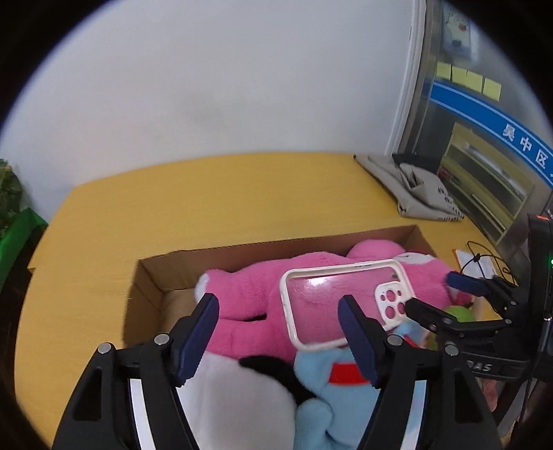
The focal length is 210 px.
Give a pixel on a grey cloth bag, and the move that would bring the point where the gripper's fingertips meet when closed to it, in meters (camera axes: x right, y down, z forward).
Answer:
[415,190], offset (0.389, -0.173, 0.372)

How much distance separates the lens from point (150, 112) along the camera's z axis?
1.500ft

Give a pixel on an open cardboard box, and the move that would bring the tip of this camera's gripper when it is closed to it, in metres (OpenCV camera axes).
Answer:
(278, 245), offset (0.000, -0.026, 0.142)

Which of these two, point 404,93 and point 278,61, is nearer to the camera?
point 278,61

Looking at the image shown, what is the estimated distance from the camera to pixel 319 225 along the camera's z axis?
43.6cm

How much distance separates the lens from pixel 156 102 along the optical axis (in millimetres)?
443

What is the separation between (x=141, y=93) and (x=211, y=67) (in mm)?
212

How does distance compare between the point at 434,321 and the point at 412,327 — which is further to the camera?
the point at 412,327

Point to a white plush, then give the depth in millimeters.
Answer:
(234, 408), 109 millimeters

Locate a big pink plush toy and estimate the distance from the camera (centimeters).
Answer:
(249,290), 23.7 centimeters

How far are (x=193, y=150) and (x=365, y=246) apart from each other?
1.895ft

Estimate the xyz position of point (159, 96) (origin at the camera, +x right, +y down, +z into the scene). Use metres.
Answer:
(-0.336, -0.404, 0.434)

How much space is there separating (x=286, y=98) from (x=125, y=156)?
1.782 feet

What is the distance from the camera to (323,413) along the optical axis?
121 mm

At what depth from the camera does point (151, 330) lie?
0.720 ft

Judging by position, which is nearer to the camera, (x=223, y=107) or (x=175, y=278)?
(x=175, y=278)

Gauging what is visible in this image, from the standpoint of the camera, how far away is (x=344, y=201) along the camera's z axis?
50.9 centimetres

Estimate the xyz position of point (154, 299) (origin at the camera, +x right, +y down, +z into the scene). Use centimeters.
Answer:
(-17.3, 8.4, 25.4)

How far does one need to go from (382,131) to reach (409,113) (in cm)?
17.2

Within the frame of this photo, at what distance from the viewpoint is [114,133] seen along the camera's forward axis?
0.446 meters

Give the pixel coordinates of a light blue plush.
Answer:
[325,408]

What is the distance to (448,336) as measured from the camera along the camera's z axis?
0.329 feet
